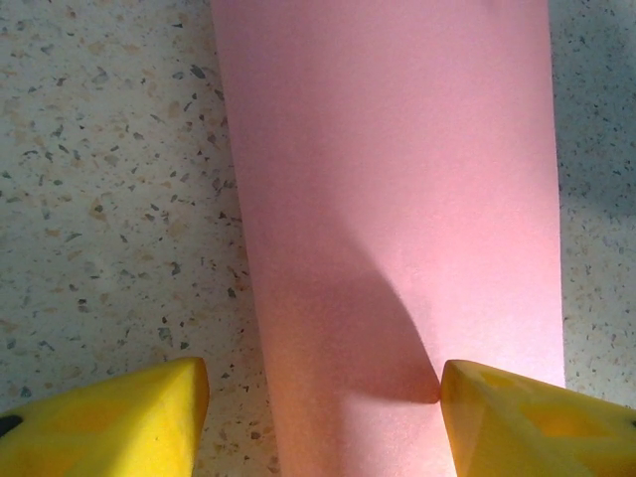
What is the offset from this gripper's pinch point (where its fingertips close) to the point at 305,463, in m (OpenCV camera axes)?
(-0.004, 0.024, 0.006)

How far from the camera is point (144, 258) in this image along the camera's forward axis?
10.6cm

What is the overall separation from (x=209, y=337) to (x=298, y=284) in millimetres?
32

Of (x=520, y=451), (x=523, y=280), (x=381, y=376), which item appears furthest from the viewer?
(x=523, y=280)

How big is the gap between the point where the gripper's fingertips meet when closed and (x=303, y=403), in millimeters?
11

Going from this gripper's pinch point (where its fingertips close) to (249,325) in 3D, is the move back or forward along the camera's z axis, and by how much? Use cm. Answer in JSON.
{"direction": "forward", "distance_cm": 2.0}

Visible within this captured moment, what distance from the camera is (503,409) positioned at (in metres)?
0.066

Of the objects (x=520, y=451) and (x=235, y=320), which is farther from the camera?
(x=235, y=320)

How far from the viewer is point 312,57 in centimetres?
9.9

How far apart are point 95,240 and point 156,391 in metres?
0.050

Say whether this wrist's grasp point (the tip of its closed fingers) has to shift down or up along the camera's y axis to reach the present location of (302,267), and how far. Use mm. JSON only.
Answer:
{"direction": "up", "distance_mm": 27}

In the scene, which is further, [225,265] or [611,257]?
[611,257]

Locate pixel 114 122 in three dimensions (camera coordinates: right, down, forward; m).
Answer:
(-0.058, -0.033, 0.109)

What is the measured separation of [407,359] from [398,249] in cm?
2.9

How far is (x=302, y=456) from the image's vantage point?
99 millimetres

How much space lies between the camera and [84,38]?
109mm

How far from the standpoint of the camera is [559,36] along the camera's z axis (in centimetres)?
18.6

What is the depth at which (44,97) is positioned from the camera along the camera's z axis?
103mm

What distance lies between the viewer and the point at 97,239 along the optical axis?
0.337 ft

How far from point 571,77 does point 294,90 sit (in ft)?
0.520

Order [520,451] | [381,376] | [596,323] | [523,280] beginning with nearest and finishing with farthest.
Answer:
1. [520,451]
2. [381,376]
3. [523,280]
4. [596,323]

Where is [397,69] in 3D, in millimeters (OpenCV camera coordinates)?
(22, -46, 106)

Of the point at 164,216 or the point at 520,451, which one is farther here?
the point at 164,216

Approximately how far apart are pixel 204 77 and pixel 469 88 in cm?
8.2

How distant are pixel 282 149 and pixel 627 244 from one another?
0.175 meters

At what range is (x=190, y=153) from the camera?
0.115 meters

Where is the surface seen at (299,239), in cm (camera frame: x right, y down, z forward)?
(-0.5, 0.1, 9.9)
